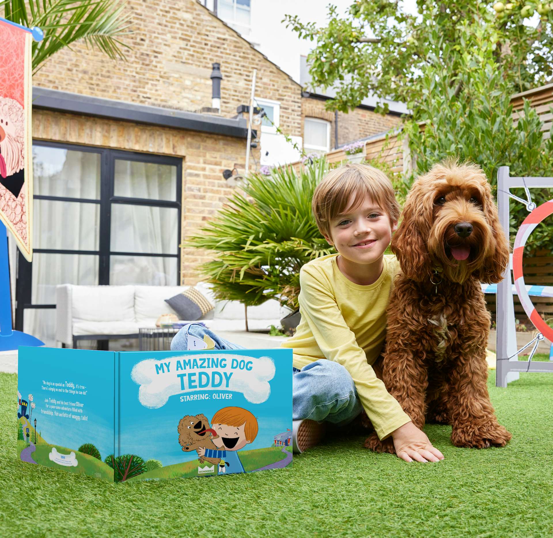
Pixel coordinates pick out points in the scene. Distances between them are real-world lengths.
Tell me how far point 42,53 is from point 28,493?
3.69m

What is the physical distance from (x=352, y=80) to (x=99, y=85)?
14.5ft

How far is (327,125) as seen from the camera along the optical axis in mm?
14258

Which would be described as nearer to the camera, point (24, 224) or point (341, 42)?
point (24, 224)

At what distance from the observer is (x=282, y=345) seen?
2176 mm

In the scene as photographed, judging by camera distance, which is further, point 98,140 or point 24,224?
point 98,140

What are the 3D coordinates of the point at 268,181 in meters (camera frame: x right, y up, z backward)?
(-0.06, 0.68, -4.04)

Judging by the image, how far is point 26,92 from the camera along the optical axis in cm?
288

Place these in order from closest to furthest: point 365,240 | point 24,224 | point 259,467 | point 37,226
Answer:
1. point 259,467
2. point 365,240
3. point 24,224
4. point 37,226

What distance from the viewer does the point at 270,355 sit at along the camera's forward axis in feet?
4.96

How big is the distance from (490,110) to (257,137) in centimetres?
503

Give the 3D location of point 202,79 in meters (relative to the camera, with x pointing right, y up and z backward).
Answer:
(-1.45, 3.71, -10.15)

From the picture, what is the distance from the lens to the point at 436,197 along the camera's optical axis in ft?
5.22

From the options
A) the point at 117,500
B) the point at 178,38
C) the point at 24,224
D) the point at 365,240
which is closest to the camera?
the point at 117,500

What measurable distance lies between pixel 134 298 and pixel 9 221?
4.56 metres

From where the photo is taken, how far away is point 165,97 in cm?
980

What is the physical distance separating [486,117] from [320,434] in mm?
4118

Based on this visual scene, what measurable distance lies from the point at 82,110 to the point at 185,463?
7.32 m

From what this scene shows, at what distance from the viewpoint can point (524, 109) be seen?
502 cm

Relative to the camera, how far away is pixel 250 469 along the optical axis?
1450 millimetres

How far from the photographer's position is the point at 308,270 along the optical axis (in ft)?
6.27

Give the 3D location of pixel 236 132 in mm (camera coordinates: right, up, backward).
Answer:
(-697, 2353, -8922)

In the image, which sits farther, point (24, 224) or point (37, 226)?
point (37, 226)
